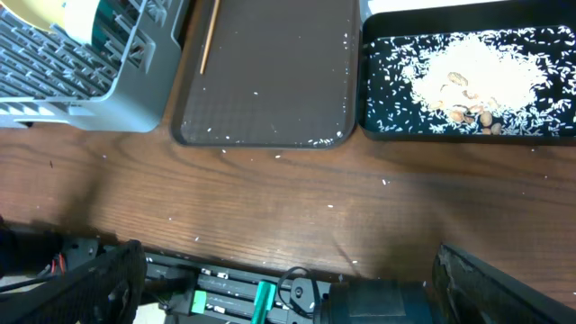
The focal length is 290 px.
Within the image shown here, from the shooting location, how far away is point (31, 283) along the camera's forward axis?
1.346 ft

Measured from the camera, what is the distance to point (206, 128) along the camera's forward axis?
0.472 meters

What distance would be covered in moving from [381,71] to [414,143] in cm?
11.8

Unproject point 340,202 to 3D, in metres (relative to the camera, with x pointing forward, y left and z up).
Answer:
(0.375, -0.071, -0.053)

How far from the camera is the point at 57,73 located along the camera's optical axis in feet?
1.860

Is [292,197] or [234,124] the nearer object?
[292,197]

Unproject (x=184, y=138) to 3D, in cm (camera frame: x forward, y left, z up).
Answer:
(47.8, 16.6, 3.7)

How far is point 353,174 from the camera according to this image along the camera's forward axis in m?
0.382

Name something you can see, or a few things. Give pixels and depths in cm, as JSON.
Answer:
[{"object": "dark brown serving tray", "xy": [271, 82], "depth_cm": 46.4}, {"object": "wooden table", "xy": [271, 198], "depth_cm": 40.3}]

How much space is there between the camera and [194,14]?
1.867 ft

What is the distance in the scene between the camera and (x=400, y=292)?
0.200 m

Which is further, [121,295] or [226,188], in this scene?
[226,188]

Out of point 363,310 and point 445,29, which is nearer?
point 363,310

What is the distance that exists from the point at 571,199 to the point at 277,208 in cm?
32.6

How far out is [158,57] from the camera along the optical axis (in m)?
0.498

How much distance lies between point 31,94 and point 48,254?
0.333 m

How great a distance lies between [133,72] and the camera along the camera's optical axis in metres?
0.450

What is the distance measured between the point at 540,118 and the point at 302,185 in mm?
292
